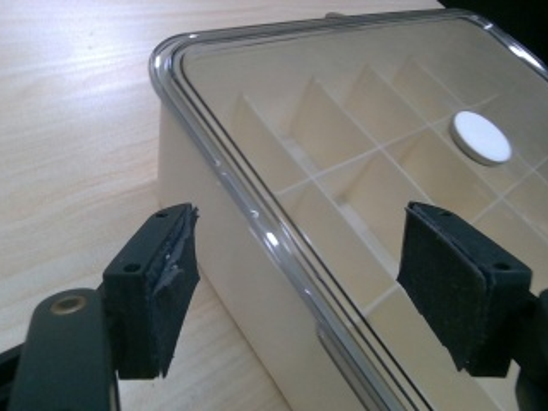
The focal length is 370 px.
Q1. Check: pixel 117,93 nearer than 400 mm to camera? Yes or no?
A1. Yes.

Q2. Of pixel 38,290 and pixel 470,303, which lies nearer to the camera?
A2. pixel 470,303

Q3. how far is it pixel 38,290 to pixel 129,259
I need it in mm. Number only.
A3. 120

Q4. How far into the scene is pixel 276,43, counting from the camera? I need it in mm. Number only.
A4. 193

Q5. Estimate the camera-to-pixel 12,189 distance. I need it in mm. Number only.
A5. 182

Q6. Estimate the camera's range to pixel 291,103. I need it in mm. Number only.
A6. 243

